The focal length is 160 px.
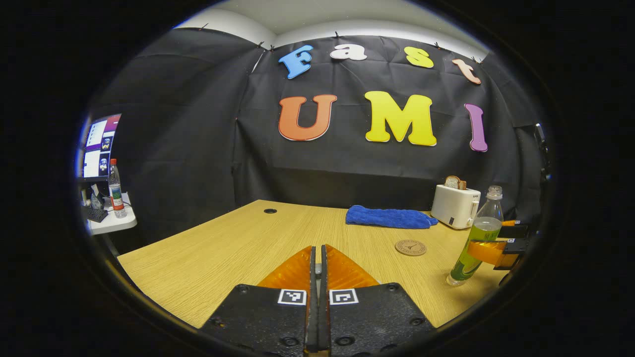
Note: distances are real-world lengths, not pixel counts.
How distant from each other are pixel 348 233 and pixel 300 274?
375mm

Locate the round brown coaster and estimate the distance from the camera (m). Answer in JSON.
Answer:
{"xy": [410, 246], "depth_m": 0.319}

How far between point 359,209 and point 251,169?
0.593 m

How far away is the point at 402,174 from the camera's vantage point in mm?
597

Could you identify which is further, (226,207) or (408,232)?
(226,207)

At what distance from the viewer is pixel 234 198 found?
32.68 inches

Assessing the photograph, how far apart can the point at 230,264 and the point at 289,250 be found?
0.140 meters

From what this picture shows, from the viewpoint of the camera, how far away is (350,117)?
0.658 meters

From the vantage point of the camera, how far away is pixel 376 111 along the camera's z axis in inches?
24.26

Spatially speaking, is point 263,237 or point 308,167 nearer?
point 263,237

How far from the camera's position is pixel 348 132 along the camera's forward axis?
664 millimetres

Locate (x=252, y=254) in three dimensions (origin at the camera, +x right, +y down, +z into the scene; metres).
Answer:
(-0.138, 0.180, 0.288)

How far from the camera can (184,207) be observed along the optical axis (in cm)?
58.6

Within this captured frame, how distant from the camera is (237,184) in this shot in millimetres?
815

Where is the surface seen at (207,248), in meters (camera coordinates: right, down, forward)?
(-0.249, 0.175, 0.264)

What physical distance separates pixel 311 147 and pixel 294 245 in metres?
0.502

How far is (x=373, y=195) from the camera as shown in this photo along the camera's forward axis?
0.647 m

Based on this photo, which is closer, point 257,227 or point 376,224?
point 257,227
